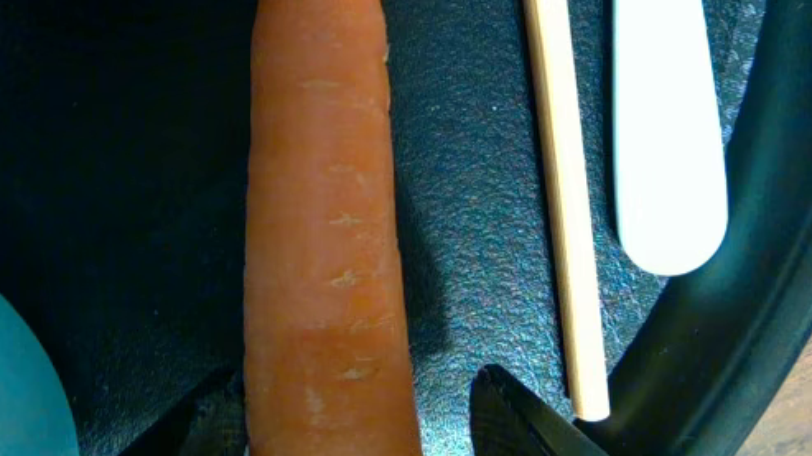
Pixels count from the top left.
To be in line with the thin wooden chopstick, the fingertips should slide five centimetres right.
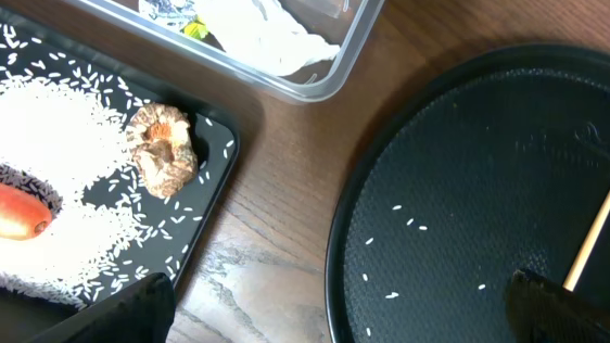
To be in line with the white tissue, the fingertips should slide five centimetres left.
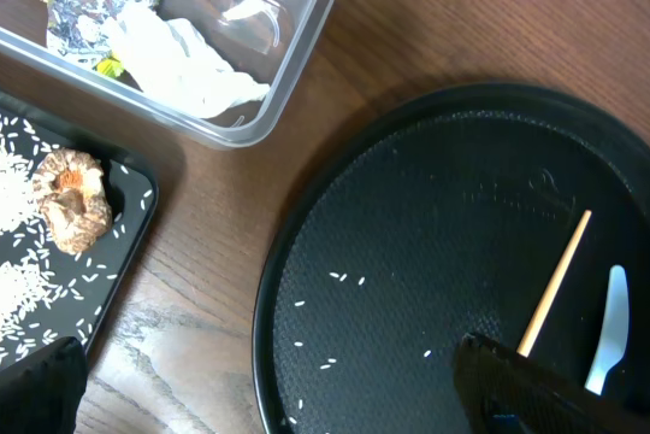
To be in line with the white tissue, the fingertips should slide five centimetres left.
